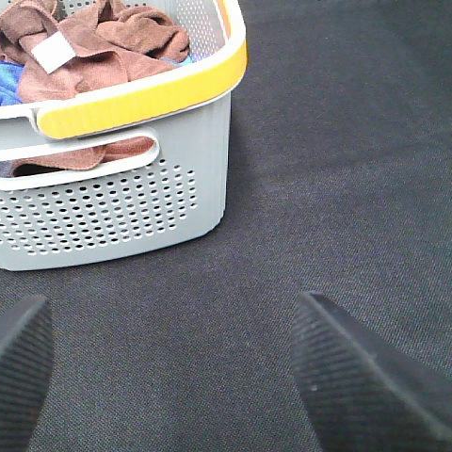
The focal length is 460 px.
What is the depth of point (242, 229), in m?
0.442
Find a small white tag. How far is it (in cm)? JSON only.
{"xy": [54, 52], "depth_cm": 44.6}
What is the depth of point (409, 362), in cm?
8.5
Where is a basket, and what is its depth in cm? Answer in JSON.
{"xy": [154, 200], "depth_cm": 37.4}
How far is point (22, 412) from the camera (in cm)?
9.9
